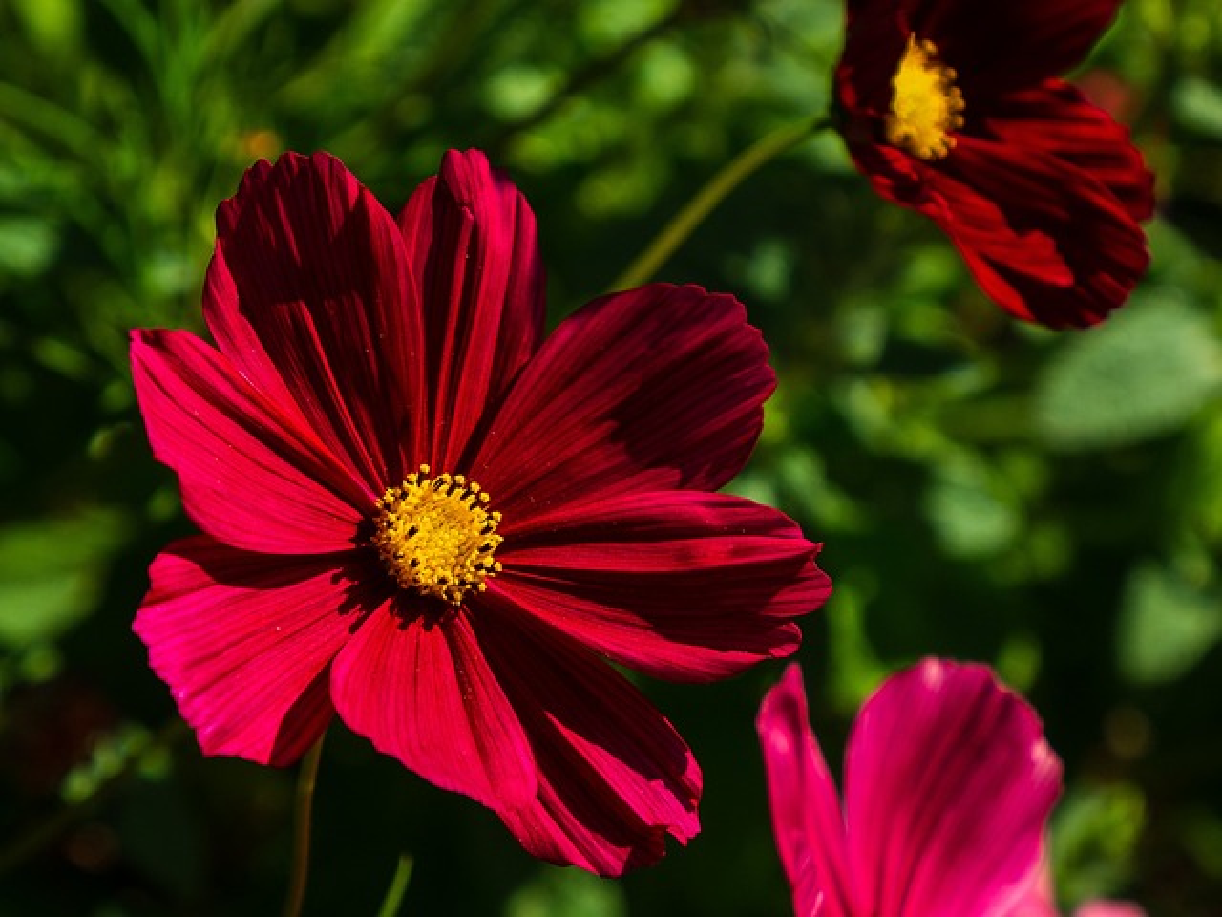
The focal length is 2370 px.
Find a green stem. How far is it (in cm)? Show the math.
Location: (713, 199)
Edge pixels: (611, 289), (825, 117)
Span in the image = √((825 − 611)² + (289 − 117)²) = 275 px
Real span ≈ 3.1 cm
Distance from the camera = focal length × real span / span in the image = 2370 × 3.1 / 275 = 26.7 cm
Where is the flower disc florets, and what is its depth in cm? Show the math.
Location: (438, 535)
Edge pixels: (400, 486), (480, 591)
Span in the image = √((480 − 400)² + (591 − 486)²) = 132 px
Real span ≈ 1.3 cm
Distance from the camera = focal length × real span / span in the image = 2370 × 1.3 / 132 = 23.3 cm
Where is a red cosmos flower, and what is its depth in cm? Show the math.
Location: (459, 507)
Edge pixels: (212, 260), (699, 793)
Span in the image = √((699 − 212)² + (793 − 260)²) = 722 px
Real span ≈ 6.9 cm
Distance from the camera = focal length × real span / span in the image = 2370 × 6.9 / 722 = 22.6 cm
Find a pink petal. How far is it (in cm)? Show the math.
Location: (667, 579)
Edge pixels: (506, 568), (827, 595)
Span in the image = √((827 − 506)² + (595 − 568)²) = 322 px
Real span ≈ 3.1 cm
Distance from the camera = focal length × real span / span in the image = 2370 × 3.1 / 322 = 22.8 cm
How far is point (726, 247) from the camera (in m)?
0.337
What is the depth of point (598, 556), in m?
0.235
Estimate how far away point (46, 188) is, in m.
0.332
